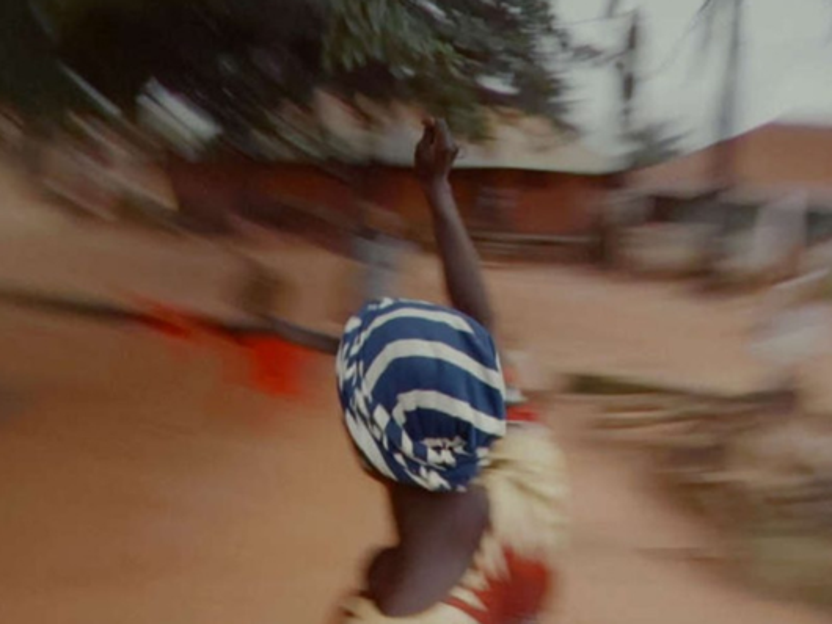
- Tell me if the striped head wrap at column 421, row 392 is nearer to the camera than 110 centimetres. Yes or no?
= No
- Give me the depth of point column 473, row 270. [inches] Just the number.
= 114.3
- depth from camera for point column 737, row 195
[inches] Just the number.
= 114.9
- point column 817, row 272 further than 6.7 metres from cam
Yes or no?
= No
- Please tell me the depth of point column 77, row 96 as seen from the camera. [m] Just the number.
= 2.920
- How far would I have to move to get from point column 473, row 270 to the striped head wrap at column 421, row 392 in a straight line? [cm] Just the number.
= 33.5
